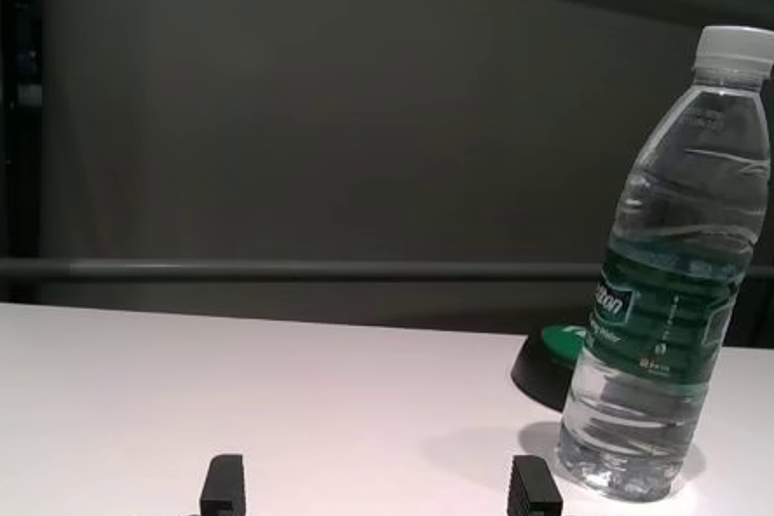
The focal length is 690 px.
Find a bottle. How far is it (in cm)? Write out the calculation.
Location: (672, 293)
Edge pixels: (599, 489), (750, 31)
Apparent size = √((750 − 599)² + (489 − 31)²) = 482 px
Real size ≈ 20.9 cm
Depth = focal length × real size / apparent size = 690 × 20.9 / 482 = 29.9 cm
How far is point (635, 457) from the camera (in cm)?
31.4
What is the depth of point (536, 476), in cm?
16.0
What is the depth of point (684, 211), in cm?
28.4
